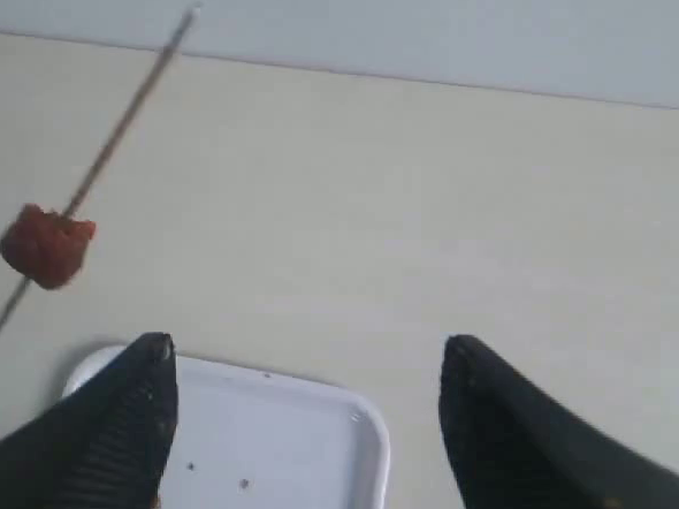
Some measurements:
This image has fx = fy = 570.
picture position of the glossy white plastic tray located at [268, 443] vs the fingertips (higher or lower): Lower.
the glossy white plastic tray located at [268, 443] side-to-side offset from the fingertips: Left by 0.02 meters.
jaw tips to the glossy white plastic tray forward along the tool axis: 0.16 meters.
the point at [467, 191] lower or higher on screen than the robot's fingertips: Higher.
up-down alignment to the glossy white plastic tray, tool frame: Down by 0.17 meters.
